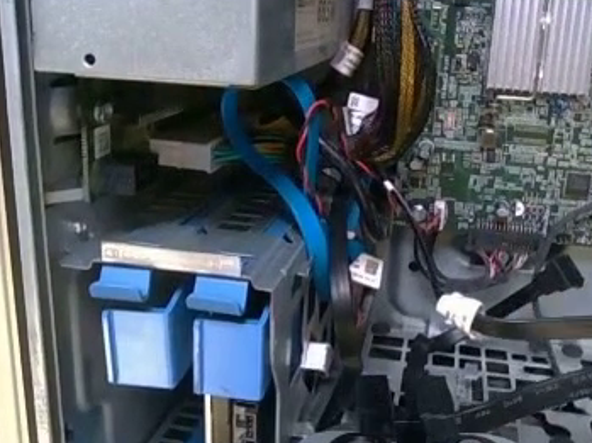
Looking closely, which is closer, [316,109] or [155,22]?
[155,22]

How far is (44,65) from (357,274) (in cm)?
14.9

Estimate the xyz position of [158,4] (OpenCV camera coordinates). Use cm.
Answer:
(-3.4, -5.5, 17.0)

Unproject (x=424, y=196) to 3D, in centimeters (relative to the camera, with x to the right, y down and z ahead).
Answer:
(6.2, -1.2, 31.7)

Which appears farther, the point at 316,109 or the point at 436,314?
the point at 436,314

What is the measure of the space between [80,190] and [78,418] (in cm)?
8.3

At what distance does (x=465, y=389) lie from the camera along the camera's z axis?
30.3 centimetres

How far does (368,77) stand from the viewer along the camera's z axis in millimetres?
296

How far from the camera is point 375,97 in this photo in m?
0.291

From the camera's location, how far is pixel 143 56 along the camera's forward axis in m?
0.175

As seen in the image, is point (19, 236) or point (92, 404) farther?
point (92, 404)

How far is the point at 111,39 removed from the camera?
0.575ft

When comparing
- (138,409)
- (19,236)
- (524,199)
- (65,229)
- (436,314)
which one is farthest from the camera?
(436,314)

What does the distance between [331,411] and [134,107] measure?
0.142 metres

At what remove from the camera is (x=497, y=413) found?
0.177 metres

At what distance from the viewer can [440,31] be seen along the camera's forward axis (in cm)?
29.1

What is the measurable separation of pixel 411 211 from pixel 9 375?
0.281 metres

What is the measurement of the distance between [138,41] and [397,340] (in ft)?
0.740

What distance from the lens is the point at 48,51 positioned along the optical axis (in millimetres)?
180

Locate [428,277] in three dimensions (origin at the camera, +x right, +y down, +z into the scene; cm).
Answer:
(6.5, 2.7, 32.5)

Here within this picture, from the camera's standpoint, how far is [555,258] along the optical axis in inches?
11.31

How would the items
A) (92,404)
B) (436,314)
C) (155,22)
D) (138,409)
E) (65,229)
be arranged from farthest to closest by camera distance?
(436,314), (138,409), (92,404), (65,229), (155,22)

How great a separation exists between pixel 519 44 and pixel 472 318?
0.431ft
